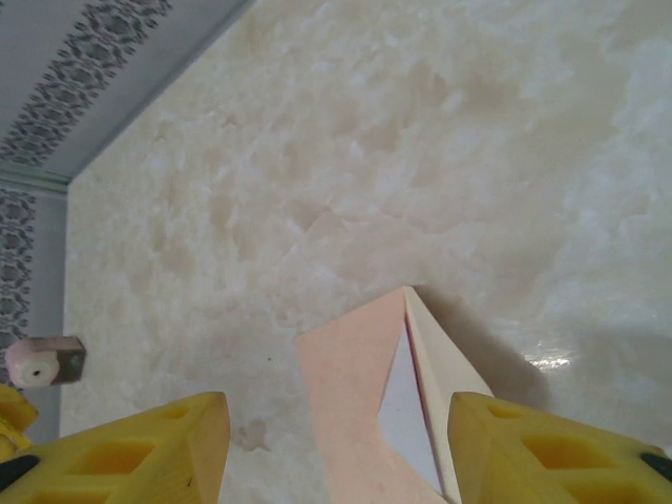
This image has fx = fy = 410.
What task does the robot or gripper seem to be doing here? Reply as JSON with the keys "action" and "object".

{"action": "reaching to grasp", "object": "folded pale pink paper item"}

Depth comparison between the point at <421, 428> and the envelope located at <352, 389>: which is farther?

envelope located at <352, 389>

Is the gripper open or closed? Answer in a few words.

It is open.

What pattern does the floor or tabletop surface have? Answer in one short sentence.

It has a mottled, marble-like pattern in cream and beige.

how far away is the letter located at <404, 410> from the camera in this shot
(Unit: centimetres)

26.3

